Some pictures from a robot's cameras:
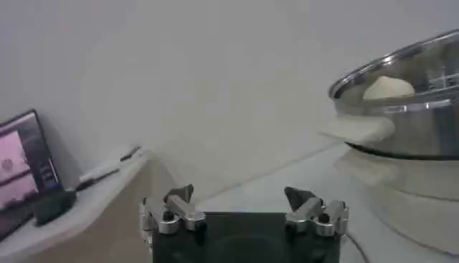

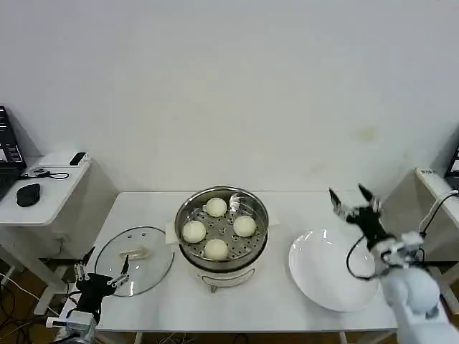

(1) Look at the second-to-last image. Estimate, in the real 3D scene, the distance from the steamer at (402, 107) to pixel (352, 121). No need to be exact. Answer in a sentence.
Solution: In the real scene, the steamer at (402, 107) and pixel (352, 121) are separated by 0.06 meters, point to point.
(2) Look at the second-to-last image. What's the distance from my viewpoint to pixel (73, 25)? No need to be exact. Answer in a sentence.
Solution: Seen from the camera, pixel (73, 25) lies at a depth of 0.58 meters.
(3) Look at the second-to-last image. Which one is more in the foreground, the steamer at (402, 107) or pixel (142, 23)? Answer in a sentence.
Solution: Of the steamer at (402, 107) and pixel (142, 23), nearest the camera position is the steamer at (402, 107).
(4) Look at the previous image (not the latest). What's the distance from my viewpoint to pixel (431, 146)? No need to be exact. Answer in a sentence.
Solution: Looking through the camera, pixel (431, 146) is about 0.24 meters away.
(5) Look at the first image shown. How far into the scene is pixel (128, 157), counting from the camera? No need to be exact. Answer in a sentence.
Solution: Along the camera's viewing axis, pixel (128, 157) is 0.61 meters out.
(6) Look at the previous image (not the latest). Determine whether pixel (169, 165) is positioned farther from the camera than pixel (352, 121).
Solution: Yes.
